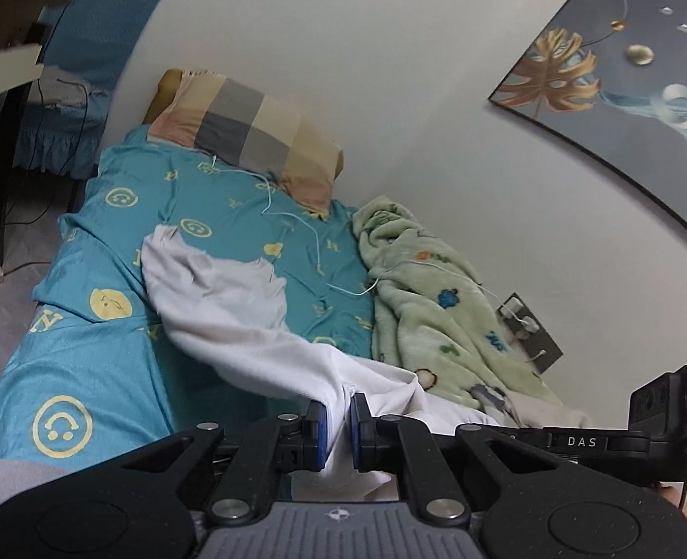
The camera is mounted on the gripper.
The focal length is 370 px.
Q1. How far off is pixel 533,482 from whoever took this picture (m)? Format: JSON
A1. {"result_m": 0.059}

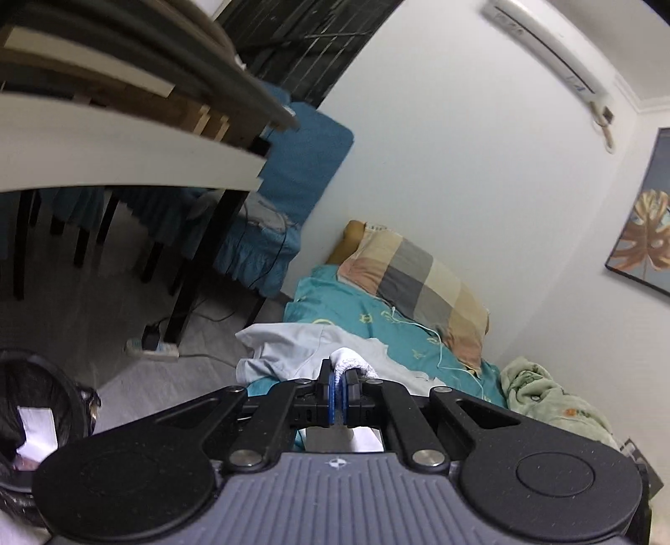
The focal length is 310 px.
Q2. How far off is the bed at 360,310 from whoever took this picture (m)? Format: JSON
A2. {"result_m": 0.946}

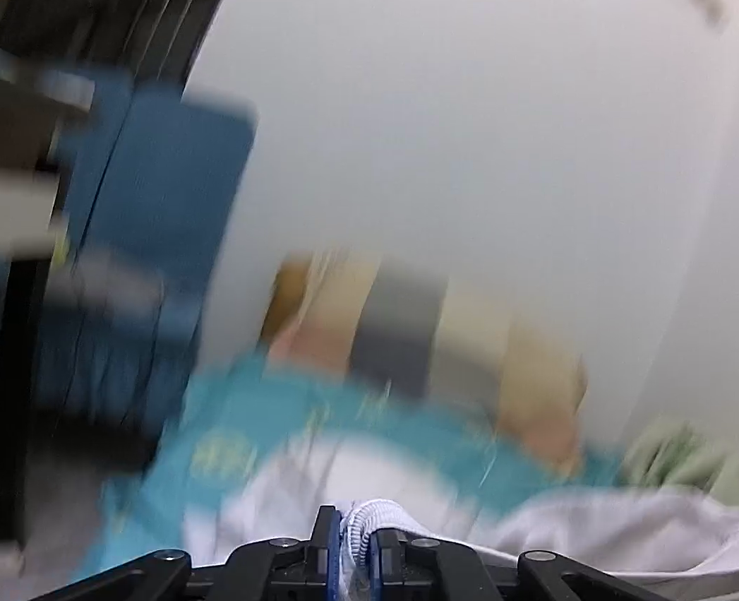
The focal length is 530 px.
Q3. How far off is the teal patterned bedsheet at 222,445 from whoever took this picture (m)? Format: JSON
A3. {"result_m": 0.632}

